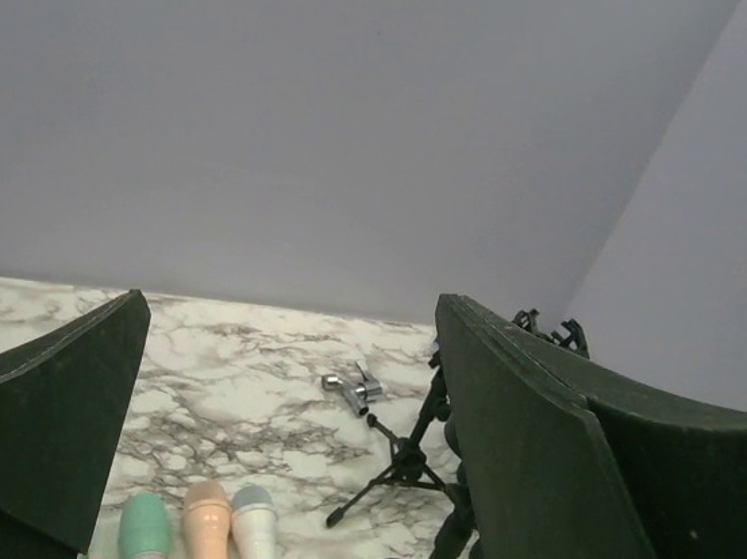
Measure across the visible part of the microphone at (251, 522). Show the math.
Real span ≈ 4.2 cm
Edges: (232, 523), (275, 521)
Span in pixels = √((275 - 232)² + (523 - 521)²) = 43 px
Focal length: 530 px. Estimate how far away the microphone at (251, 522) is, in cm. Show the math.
Depth = focal length × real span / span in pixels = 530 × 4.2 / 43 = 51.8 cm
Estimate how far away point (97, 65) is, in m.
0.713
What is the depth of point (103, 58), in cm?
71.1
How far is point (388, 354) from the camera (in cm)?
93.0
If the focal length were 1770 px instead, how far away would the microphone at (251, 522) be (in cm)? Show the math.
Depth = focal length × real span / span in pixels = 1770 × 4.2 / 43 = 172.9 cm
